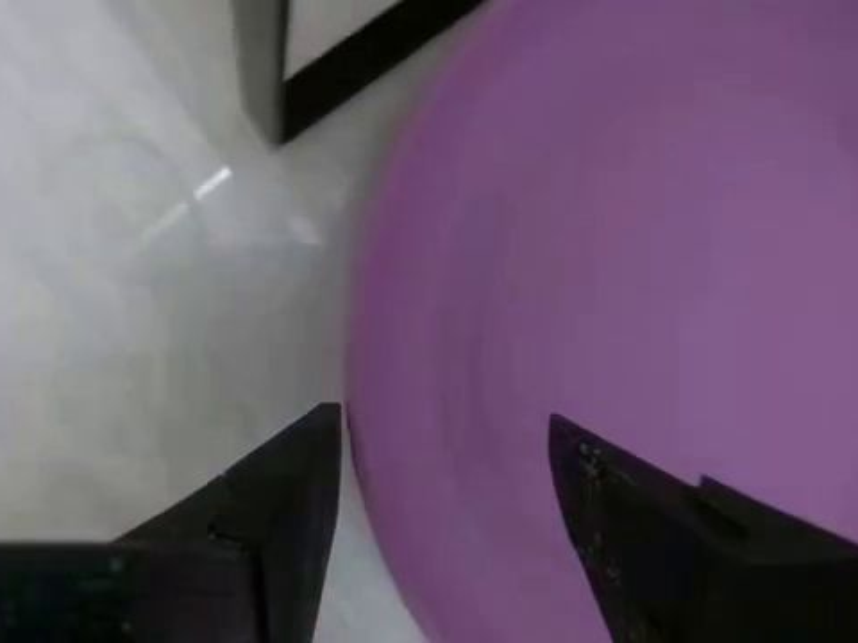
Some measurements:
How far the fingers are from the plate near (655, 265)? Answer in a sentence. Right now, the plate near (655, 265) is 8 cm from the gripper tips.
